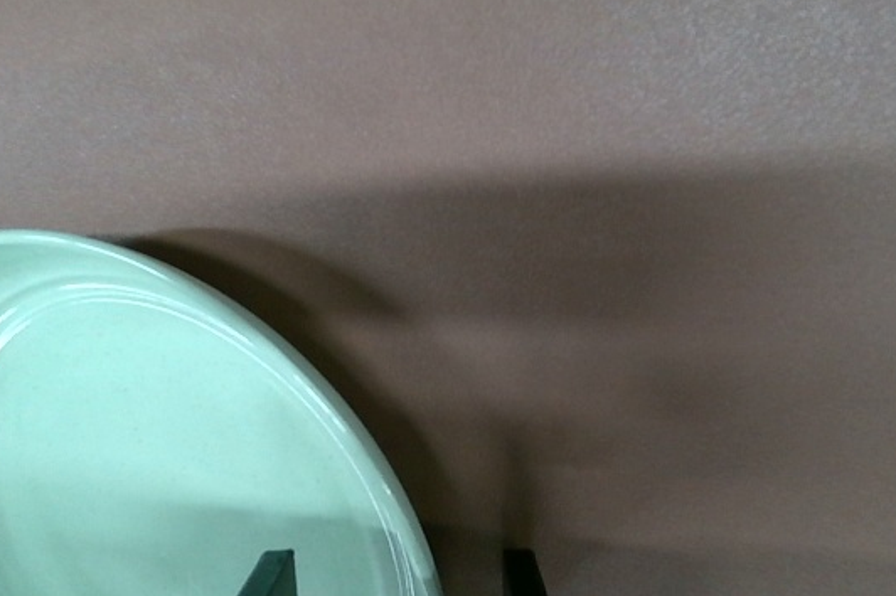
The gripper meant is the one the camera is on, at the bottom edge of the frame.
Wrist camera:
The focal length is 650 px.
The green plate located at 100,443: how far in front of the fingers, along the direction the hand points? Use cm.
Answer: 2.6 centimeters
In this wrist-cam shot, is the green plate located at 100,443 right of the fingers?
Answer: no
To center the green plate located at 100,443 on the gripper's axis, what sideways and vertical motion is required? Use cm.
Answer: left: 8.6 centimeters, then up: 2.8 centimeters
